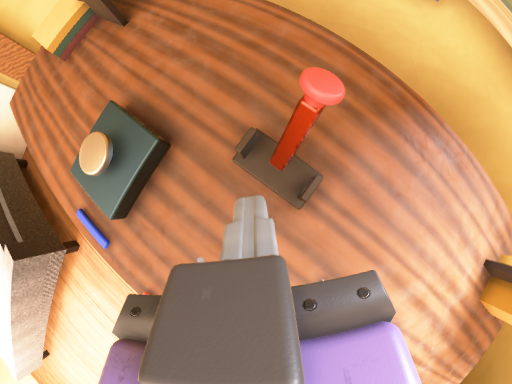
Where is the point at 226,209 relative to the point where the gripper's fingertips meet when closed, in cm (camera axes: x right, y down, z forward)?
(-4.1, 1.1, 16.7)

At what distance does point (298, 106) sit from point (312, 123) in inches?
0.74

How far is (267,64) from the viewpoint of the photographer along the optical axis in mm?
327

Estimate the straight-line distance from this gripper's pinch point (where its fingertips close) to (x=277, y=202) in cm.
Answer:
16.5

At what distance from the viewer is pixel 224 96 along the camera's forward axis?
0.330m

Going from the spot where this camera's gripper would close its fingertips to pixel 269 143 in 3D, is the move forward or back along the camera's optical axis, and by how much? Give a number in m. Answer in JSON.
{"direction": "forward", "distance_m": 0.153}

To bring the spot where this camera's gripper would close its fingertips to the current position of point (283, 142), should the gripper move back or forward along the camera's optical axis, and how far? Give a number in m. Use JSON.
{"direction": "forward", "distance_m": 0.058}

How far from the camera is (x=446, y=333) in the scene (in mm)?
285

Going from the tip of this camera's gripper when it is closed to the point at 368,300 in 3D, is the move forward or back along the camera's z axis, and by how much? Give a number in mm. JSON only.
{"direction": "back", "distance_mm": 100}

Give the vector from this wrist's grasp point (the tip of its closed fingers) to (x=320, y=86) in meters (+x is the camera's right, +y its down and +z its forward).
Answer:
(0.048, -0.089, -0.017)

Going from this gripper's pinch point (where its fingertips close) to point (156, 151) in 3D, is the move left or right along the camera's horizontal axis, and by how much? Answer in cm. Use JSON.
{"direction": "left", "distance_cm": 14.3}

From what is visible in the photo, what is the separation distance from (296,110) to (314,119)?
0.017 metres

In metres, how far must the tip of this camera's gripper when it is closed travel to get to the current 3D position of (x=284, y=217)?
0.168

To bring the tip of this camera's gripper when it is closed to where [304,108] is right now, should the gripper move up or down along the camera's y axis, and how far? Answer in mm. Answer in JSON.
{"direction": "up", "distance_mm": 81}

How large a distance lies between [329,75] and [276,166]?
0.127 m

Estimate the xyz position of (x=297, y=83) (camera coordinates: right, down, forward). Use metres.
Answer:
(0.066, -0.172, 0.323)

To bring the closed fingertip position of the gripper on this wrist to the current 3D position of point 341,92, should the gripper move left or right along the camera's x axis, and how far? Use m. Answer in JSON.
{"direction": "right", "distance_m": 0.064}

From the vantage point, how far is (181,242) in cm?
32.8

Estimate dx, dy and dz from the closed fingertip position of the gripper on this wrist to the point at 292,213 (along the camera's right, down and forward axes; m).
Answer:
(0.055, 0.016, 0.160)

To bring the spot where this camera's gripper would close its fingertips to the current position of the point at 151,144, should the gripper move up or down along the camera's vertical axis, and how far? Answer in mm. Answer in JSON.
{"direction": "up", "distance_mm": 82}
